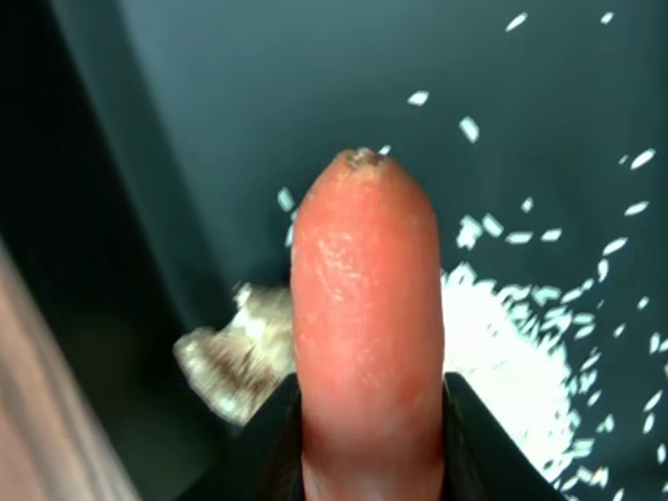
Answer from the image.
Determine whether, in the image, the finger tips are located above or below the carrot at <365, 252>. Below.
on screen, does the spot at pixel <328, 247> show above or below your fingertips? Above.
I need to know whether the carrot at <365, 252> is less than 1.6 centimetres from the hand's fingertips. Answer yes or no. No.
